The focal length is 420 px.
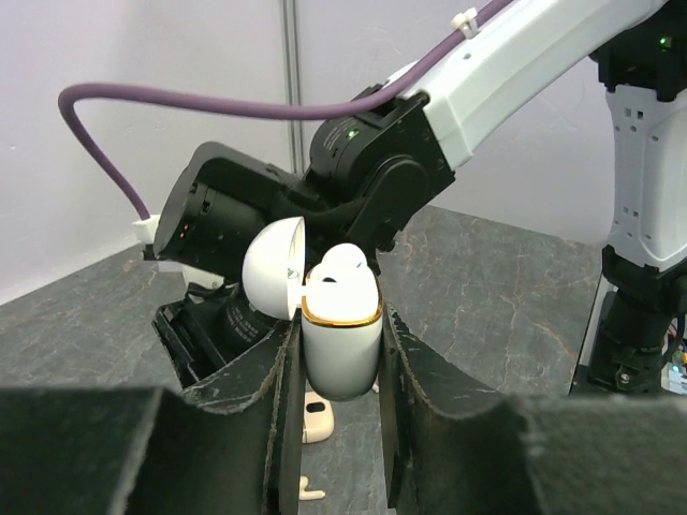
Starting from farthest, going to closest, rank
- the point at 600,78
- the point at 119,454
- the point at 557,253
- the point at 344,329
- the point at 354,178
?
the point at 557,253, the point at 600,78, the point at 354,178, the point at 344,329, the point at 119,454

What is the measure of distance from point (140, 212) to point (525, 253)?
0.611 m

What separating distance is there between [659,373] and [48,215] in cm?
85.6

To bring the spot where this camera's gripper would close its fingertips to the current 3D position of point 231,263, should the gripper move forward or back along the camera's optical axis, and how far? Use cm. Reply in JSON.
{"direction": "forward", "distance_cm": 8.1}

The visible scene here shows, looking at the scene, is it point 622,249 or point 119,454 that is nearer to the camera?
point 119,454

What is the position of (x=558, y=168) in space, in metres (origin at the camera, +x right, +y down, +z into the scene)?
(0.379, -0.165, 0.758)

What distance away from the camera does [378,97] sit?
0.792 feet

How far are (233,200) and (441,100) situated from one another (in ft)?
0.414

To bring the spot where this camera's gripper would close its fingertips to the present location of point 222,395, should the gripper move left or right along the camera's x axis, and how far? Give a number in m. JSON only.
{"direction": "left", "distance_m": 0.020}

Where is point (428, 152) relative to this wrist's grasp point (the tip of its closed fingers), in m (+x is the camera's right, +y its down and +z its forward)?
(0.047, -0.080, 0.092)

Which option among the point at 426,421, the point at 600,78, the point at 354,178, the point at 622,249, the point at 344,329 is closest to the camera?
the point at 426,421

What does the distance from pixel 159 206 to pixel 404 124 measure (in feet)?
2.293

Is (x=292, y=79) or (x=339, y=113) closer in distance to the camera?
(x=339, y=113)

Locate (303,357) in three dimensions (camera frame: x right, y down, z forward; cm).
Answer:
(-1.3, 2.7, 11.4)

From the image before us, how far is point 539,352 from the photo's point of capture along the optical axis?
0.512 m

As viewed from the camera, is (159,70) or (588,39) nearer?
(588,39)

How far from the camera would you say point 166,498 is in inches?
1.50

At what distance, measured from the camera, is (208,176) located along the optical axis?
0.213 meters

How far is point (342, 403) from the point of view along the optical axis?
17.62 inches

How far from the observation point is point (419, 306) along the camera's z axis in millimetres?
591

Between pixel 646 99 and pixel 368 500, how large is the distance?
0.394 m

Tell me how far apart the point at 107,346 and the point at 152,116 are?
1.396 feet

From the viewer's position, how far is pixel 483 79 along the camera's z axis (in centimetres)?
23.8

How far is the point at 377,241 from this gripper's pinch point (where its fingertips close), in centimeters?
10.1

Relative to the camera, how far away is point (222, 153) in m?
0.219

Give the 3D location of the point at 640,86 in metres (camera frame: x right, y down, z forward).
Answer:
(0.220, -0.131, 0.315)

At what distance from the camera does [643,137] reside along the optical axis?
1.116ft
